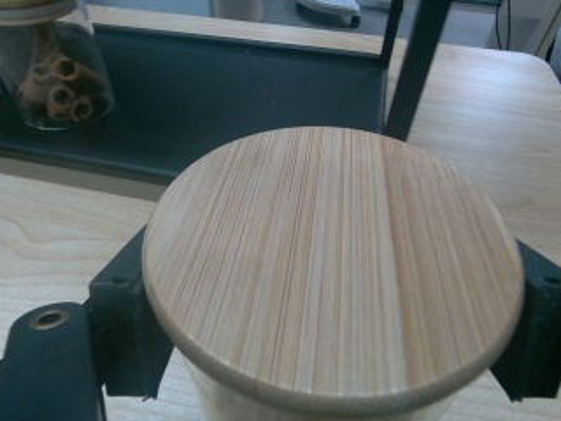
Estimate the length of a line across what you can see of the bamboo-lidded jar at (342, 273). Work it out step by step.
Actual span ≈ 6.7 cm
Edge pixels: (142, 273), (521, 273)
Span in the image = 521 - 142 = 379 px
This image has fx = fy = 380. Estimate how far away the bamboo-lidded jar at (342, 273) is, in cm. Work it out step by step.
Depth = focal length · actual span / span in the image = 380 · 6.7 / 379 = 6.7 cm
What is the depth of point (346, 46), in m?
0.412
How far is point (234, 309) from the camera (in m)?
0.061
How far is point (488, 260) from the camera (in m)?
0.069
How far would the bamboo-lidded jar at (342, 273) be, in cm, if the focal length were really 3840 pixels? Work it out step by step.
Depth = focal length · actual span / span in the image = 3840 · 6.7 / 379 = 67.9 cm
